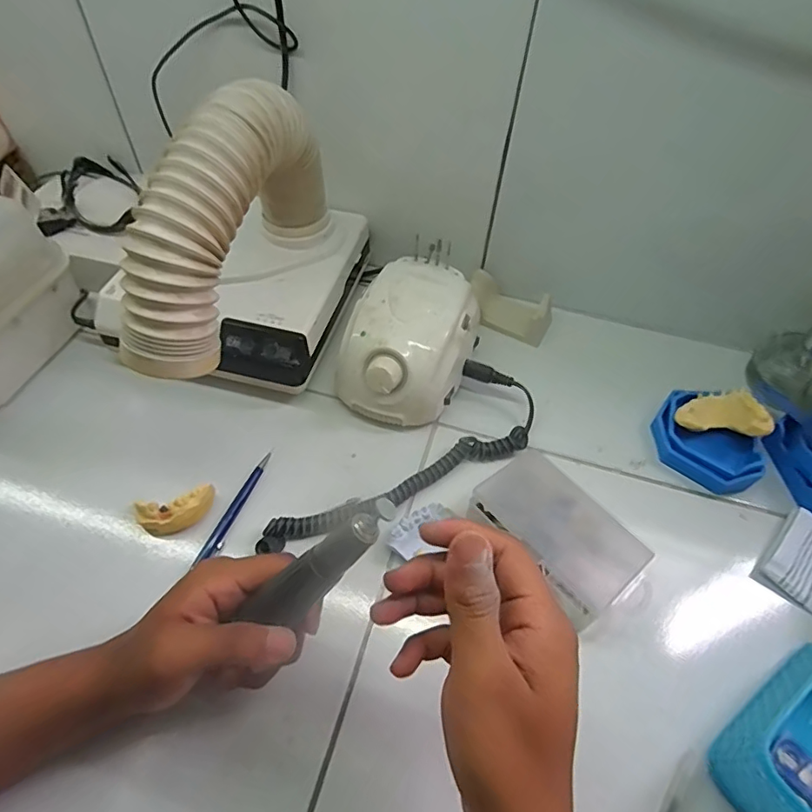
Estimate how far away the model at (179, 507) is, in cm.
38.6
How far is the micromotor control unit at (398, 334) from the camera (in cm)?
46.1
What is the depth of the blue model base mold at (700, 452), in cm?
44.0
